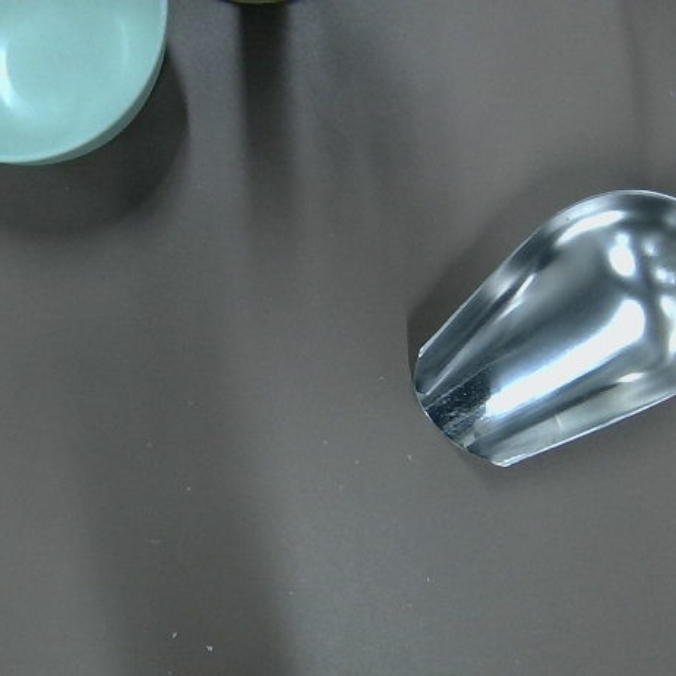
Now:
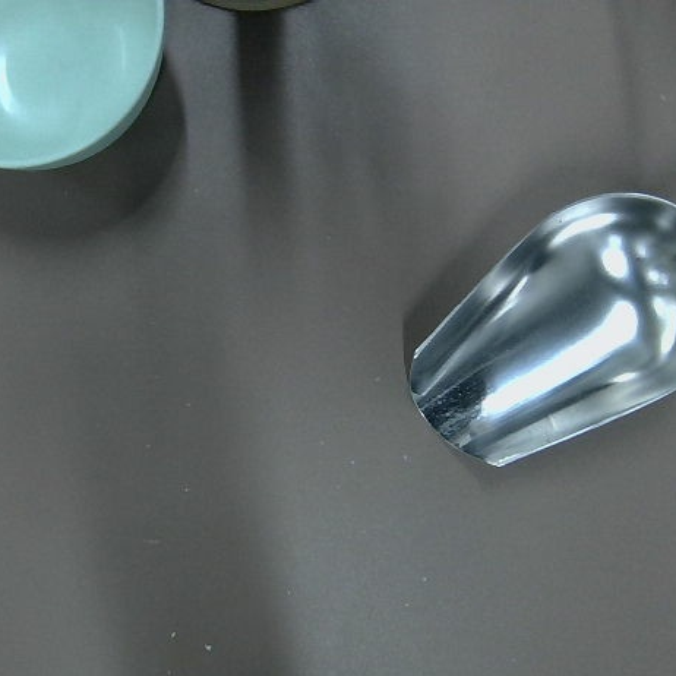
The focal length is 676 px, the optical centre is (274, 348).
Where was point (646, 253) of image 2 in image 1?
[653, 252]
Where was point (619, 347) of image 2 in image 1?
[626, 346]
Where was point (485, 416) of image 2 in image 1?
[489, 416]
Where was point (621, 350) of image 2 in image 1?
[628, 349]
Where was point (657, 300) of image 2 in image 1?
[665, 299]
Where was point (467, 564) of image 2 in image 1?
[471, 564]
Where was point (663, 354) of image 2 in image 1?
[671, 354]
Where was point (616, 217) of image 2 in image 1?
[624, 214]
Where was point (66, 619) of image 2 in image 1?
[66, 619]
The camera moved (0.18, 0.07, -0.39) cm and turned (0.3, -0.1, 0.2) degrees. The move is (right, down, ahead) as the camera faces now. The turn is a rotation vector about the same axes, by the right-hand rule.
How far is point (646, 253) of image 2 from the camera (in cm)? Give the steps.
In image 1: (653, 252)
Lens distortion: small
Without the rotation = (653, 252) rotated by (-0.3, 0.1, -0.2) degrees = (654, 254)
Shift in x = 654 − 646 = 8 px, too small to triangulate
Depth ≈ 30.8 cm
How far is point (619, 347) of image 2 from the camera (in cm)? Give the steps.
In image 1: (626, 346)
Lens distortion: small
Without the rotation = (626, 346) rotated by (-0.3, 0.1, -0.2) degrees = (627, 348)
Shift in x = 627 − 619 = 8 px, too small to triangulate
Depth ≈ 31.3 cm
